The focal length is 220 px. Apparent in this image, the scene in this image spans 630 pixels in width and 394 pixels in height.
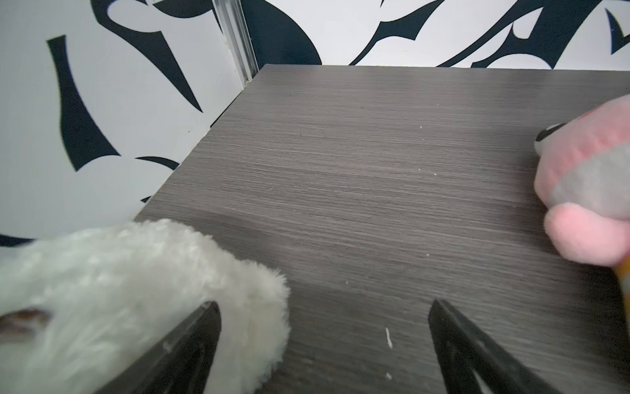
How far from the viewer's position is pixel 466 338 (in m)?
0.07

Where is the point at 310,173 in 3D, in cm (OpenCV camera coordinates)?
(-1.1, -1.5, 23.2)

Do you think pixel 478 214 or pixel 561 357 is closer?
pixel 561 357

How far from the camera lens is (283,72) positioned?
0.40m

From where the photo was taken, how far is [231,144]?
0.28m

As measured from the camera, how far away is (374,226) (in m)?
0.18

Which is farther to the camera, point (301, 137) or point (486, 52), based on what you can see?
point (486, 52)

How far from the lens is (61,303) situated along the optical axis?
70mm

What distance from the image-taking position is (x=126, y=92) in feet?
0.85

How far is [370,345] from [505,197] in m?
0.16

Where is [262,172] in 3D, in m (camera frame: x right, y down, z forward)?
(-0.064, -0.017, 0.240)

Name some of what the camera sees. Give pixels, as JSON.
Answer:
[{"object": "white teddy bear", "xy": [119, 290]}, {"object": "pink plush", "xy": [586, 191]}]

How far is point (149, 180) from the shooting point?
293mm

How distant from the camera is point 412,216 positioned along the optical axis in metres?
0.19

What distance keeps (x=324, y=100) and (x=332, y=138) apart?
88 mm

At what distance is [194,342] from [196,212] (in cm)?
16.0

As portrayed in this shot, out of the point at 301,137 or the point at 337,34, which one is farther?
the point at 337,34
